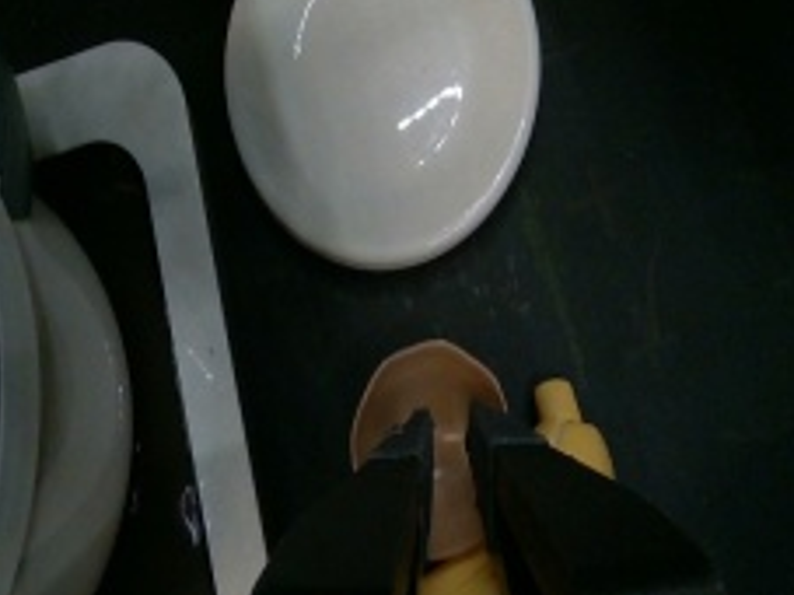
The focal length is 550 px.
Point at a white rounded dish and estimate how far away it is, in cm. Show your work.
Position in the image: (383, 78)
Edge pixels: (229, 94), (536, 94)
Apparent size = 536 - 229 = 307 px
Real size ≈ 9.6 cm
Depth = focal length · real size / apparent size = 550 · 9.6 / 307 = 17.2 cm
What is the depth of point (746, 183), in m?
0.180
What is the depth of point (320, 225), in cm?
16.8
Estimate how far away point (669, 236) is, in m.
0.178
